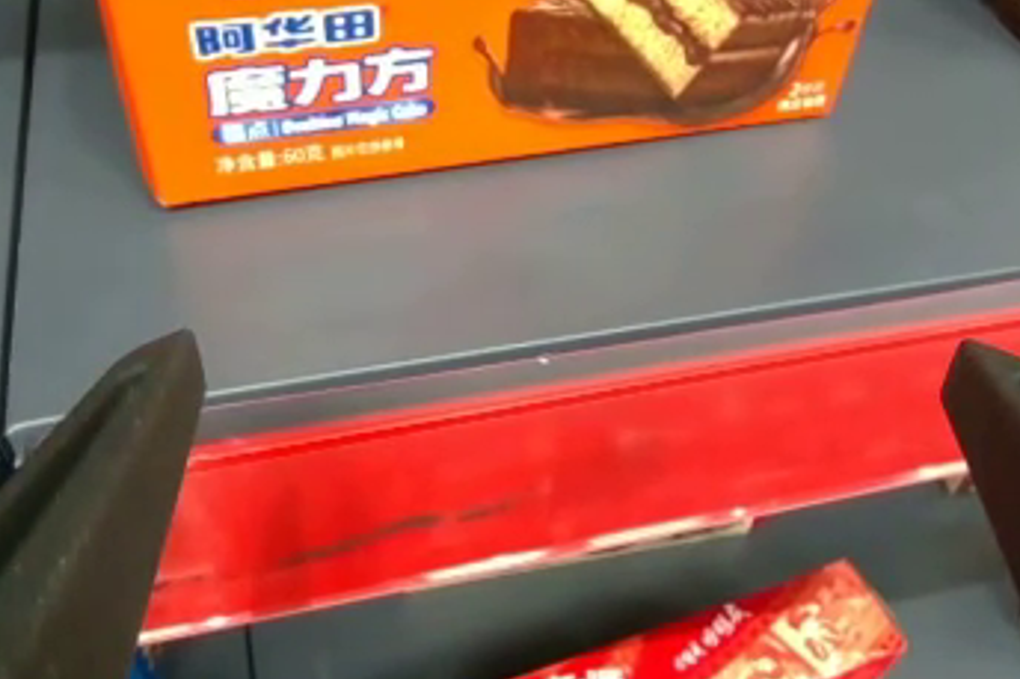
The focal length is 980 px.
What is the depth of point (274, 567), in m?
0.205
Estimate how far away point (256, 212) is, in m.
0.232
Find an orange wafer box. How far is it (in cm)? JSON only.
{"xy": [490, 13], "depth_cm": 21.6}
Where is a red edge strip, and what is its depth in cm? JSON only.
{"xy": [547, 469], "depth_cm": 21.2}
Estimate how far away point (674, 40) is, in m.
0.235
